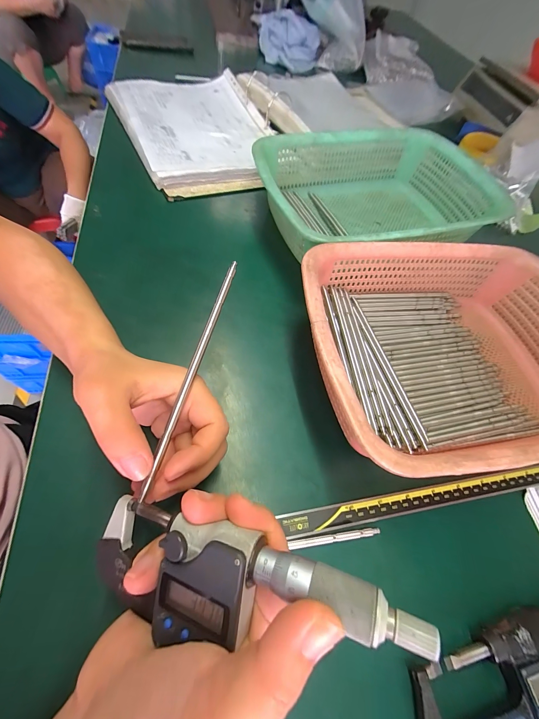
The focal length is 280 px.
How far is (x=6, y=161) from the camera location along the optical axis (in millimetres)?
776

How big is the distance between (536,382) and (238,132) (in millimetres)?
567

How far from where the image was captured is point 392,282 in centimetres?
32.6

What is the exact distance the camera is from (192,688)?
9.7 cm

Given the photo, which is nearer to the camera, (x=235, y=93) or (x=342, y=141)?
(x=342, y=141)

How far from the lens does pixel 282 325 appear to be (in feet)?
1.038

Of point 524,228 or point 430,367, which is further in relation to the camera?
point 524,228

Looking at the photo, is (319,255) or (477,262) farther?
(477,262)

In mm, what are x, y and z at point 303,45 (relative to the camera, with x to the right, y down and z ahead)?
(87, -799, 714)

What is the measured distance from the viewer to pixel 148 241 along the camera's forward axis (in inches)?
13.81

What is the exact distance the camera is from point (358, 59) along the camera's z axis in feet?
2.449

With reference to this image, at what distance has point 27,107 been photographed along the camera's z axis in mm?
724

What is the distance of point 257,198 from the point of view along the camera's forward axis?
1.408 feet

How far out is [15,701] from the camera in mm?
145

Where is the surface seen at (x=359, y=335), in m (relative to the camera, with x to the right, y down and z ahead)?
(0.091, -0.024, 0.286)

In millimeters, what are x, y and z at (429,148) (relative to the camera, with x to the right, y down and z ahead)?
(243, -319, 425)

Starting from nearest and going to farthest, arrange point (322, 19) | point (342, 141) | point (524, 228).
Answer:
point (342, 141)
point (524, 228)
point (322, 19)

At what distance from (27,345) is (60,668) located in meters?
0.803

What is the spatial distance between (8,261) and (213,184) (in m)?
0.286

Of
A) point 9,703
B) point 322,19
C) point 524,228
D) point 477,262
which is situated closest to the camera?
point 9,703

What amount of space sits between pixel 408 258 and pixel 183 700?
13.96 inches

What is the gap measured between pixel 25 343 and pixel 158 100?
0.636m

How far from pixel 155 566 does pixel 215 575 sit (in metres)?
0.034
